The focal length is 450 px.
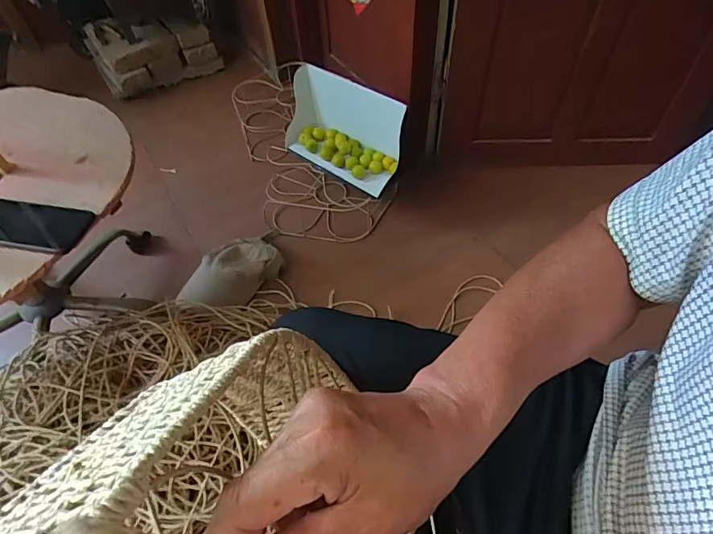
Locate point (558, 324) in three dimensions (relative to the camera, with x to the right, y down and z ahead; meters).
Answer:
(0.142, 0.041, 0.318)

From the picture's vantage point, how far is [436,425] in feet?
0.80

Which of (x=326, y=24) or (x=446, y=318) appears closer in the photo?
(x=446, y=318)

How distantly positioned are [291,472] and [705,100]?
1.40m

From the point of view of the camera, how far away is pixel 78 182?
0.66 m

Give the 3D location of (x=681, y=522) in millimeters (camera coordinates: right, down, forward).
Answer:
(196, 154, 272)

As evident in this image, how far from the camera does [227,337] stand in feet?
2.84

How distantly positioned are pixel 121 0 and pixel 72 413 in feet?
3.78

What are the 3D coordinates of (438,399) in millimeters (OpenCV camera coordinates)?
(48, 78, 264)

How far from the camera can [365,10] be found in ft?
3.71

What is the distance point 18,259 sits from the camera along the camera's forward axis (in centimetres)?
57.3

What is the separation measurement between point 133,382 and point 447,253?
2.377 ft

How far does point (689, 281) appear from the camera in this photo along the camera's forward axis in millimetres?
309

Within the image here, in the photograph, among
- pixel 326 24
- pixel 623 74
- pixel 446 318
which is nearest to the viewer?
pixel 446 318

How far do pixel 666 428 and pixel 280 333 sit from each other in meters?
0.27

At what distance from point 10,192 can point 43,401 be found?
34.6 cm

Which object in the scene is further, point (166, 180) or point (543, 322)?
point (166, 180)

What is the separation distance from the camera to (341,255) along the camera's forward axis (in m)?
1.09

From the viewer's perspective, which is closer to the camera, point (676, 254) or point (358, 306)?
point (676, 254)

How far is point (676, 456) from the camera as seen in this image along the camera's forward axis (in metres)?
0.29

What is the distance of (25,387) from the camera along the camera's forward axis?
74.7cm

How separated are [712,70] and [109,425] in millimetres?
1385

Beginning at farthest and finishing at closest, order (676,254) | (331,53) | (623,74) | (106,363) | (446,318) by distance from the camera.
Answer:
(331,53), (623,74), (446,318), (106,363), (676,254)
